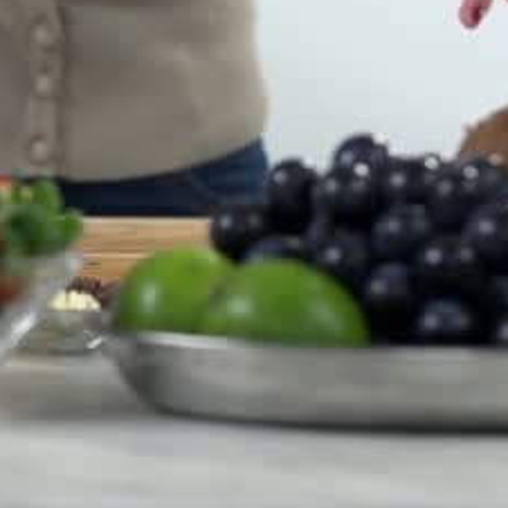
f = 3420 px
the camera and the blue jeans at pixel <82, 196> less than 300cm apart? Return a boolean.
true
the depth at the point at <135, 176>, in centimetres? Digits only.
228.2
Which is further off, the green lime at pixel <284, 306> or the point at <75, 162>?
point at <75, 162>
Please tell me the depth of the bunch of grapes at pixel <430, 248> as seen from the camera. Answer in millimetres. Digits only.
1304
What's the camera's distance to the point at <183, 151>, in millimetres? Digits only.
2305
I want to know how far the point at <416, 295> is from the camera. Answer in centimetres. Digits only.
130.6
